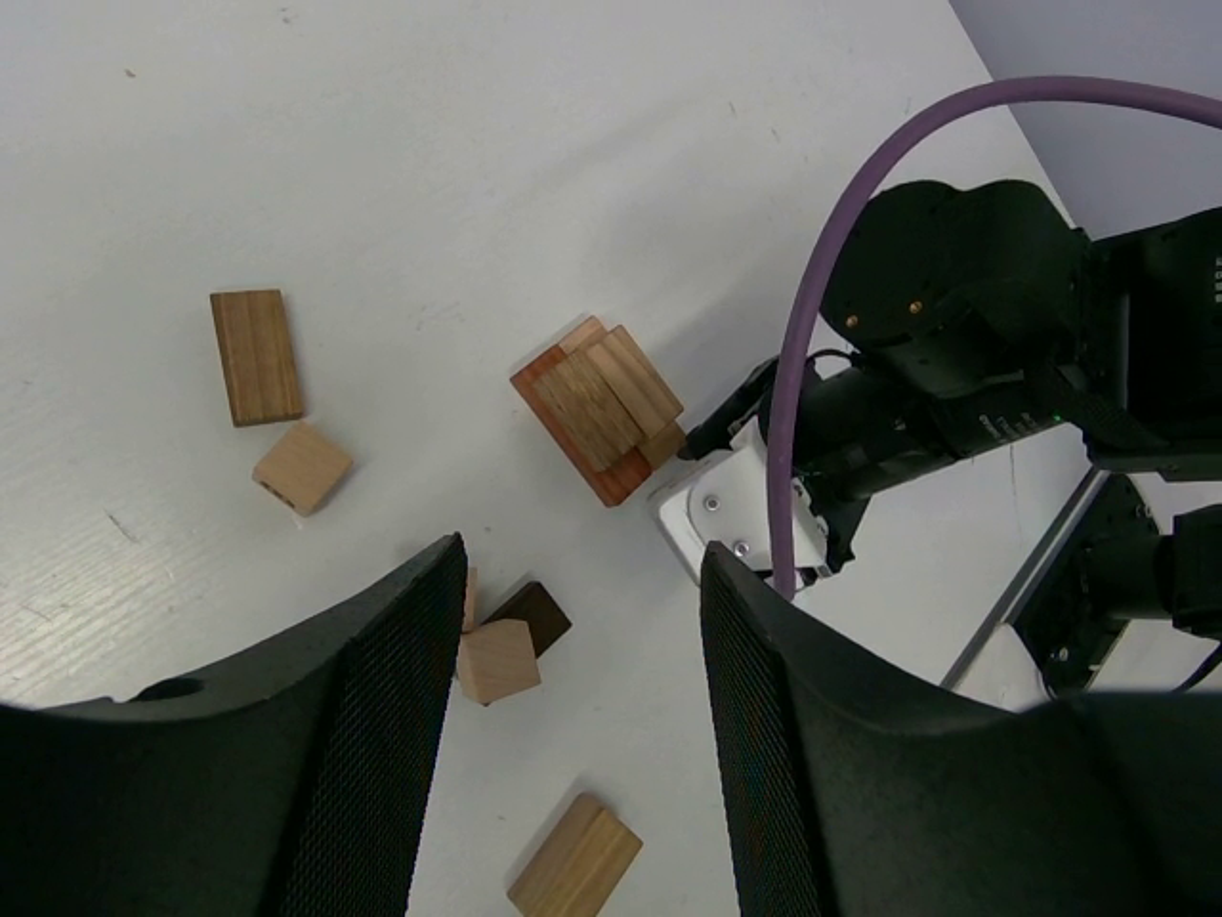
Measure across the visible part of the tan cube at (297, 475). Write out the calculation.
Real size ≈ 3.3 cm
Edges: (280, 498), (328, 436)
Apparent size = √((328 - 280)² + (498 - 436)²) = 78 px
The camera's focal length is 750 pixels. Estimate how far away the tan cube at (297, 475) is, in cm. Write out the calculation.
Distance from the camera = focal length × real size / apparent size = 750 × 3.3 / 78 = 31.7 cm
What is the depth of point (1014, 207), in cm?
21.8
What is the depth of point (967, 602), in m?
0.533
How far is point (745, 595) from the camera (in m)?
0.112
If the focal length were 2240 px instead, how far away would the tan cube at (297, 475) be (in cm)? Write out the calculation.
Distance from the camera = focal length × real size / apparent size = 2240 × 3.3 / 78 = 94.8 cm
